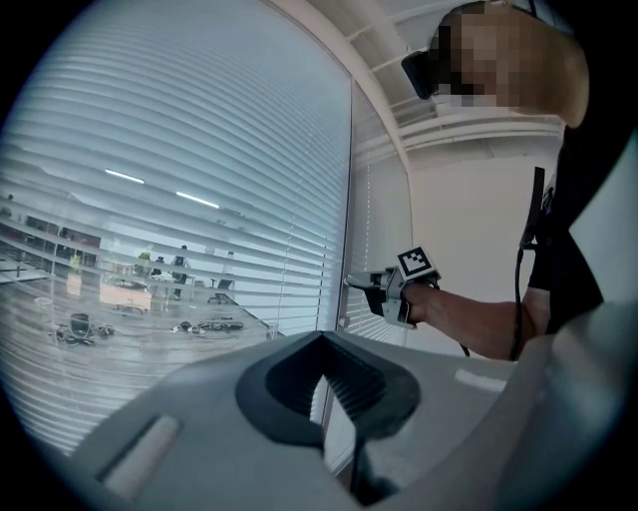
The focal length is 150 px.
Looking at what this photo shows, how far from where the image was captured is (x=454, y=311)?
0.197 metres

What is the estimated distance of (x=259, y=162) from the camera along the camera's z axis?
25.1 centimetres

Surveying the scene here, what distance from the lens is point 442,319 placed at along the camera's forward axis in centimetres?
21.0

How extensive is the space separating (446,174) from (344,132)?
1665 mm

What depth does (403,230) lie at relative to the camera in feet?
3.298

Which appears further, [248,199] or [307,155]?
[307,155]

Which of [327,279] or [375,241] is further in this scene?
[375,241]

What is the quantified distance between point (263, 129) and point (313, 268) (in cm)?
32.9

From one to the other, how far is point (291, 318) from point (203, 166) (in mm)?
320

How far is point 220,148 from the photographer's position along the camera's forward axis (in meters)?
0.194

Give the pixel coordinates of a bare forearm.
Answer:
(469, 324)

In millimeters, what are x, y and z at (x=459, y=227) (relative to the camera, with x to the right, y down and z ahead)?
(1328, -270, 1135)

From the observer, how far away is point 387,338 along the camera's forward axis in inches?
28.38

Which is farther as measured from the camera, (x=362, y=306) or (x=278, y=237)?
(x=362, y=306)

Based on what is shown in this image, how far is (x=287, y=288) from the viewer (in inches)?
11.61

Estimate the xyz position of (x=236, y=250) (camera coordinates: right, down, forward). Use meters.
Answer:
(-0.136, -0.008, 0.225)

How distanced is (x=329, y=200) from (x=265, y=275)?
264 millimetres

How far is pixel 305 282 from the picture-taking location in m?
0.329
